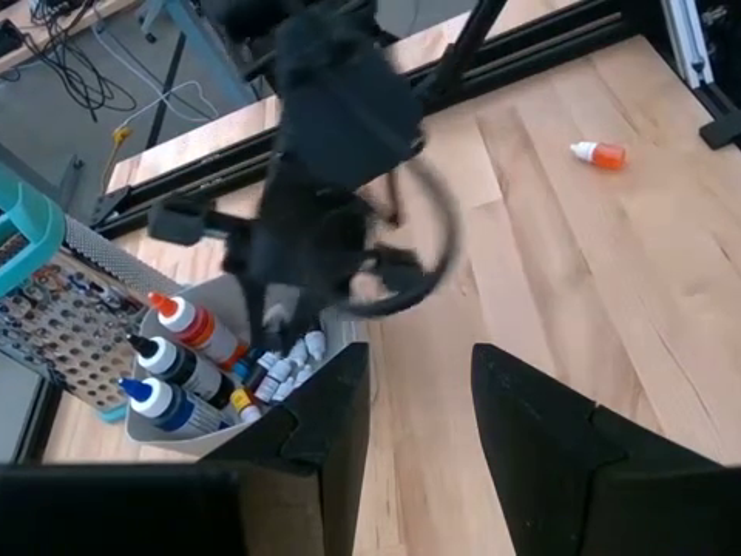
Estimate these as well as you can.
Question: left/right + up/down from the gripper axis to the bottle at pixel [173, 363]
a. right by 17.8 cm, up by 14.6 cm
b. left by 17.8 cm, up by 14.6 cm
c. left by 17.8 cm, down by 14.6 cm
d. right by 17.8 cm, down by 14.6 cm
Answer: c

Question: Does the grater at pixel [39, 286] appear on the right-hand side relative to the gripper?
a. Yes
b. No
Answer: b

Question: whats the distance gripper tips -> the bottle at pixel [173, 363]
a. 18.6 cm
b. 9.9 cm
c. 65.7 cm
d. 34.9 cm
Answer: d

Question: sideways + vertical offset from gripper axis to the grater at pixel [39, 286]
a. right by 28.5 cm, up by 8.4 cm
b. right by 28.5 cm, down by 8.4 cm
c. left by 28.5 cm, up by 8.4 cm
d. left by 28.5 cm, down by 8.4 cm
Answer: d

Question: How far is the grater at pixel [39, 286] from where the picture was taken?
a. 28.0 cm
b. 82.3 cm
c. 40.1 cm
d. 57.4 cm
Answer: c

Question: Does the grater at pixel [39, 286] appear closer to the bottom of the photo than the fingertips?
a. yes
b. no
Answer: b

